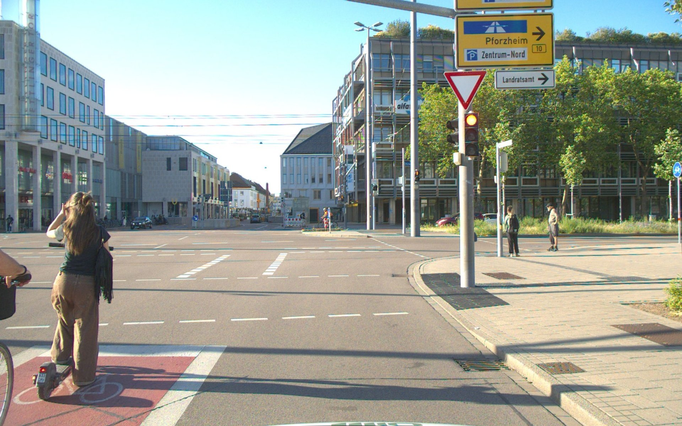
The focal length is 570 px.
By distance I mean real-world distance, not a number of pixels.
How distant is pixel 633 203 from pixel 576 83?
20.4 metres

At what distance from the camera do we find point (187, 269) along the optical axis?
14.7 m

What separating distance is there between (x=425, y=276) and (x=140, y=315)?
6.97m

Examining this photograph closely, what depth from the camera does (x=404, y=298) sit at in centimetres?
998

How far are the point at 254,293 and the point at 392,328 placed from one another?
3.65 metres

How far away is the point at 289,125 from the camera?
1459 inches

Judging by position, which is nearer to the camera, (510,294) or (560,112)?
(510,294)

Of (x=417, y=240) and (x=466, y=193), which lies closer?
(x=417, y=240)

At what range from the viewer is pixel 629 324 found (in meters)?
7.22

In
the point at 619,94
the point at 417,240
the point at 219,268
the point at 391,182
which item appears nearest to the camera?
the point at 219,268

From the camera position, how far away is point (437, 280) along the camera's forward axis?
490 inches

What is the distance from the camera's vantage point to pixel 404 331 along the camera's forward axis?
7.34m

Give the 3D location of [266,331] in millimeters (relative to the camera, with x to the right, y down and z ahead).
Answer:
(-1032, 1486, 7356)

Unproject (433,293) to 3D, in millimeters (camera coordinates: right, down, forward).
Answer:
(1610, 1489, 10677)

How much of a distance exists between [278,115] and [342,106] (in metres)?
43.9

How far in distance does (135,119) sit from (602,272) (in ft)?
91.0

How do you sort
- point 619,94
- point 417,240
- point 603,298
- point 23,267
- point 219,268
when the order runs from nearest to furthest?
point 23,267 → point 603,298 → point 219,268 → point 417,240 → point 619,94

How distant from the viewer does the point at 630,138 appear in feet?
206

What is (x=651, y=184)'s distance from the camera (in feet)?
233

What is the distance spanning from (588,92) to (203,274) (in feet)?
180

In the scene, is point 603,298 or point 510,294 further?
point 510,294

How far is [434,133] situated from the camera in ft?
191

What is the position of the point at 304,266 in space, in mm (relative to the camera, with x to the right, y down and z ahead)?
(-1132, 1455, 15333)
